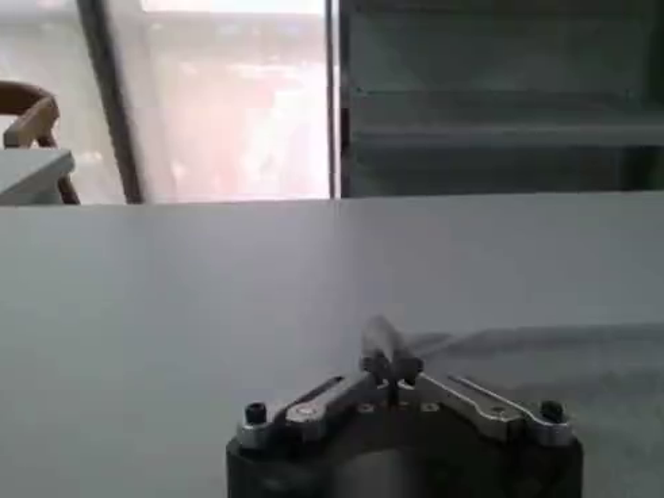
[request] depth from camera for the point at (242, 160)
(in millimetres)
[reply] 1542 mm
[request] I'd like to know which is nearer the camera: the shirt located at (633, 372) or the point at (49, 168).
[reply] the shirt located at (633, 372)
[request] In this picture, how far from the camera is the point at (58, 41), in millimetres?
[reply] 1420 mm
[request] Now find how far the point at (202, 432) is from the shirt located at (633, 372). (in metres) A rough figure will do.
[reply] 0.21 m
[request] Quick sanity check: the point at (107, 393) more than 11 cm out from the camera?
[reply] yep
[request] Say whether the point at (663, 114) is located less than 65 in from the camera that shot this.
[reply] yep
